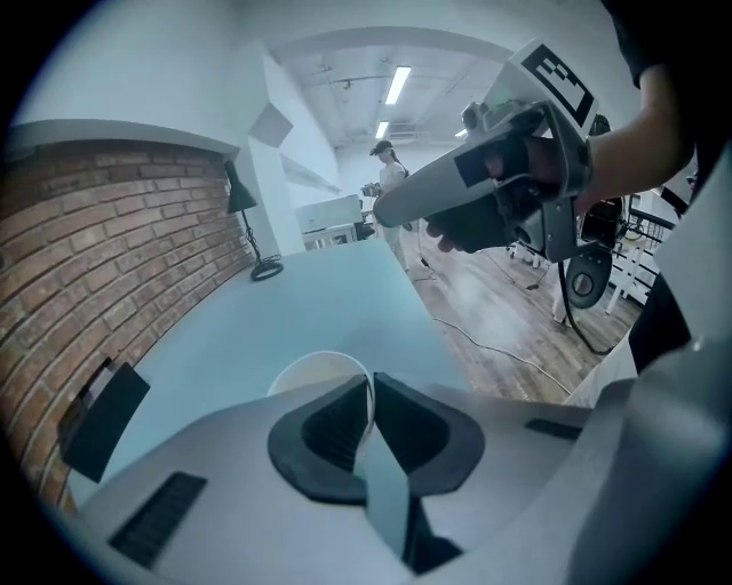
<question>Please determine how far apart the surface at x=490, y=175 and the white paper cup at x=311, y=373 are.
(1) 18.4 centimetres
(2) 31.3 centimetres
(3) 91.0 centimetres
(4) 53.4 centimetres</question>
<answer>(1)</answer>
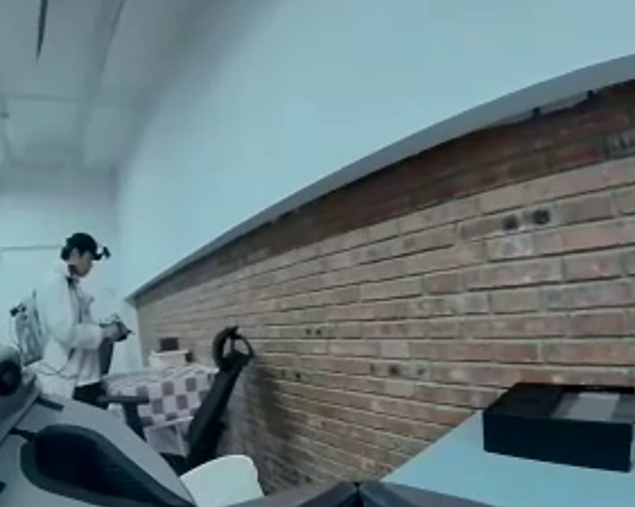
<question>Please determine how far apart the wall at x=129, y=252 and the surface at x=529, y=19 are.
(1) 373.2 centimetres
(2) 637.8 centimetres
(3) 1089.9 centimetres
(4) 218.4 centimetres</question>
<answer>(1)</answer>
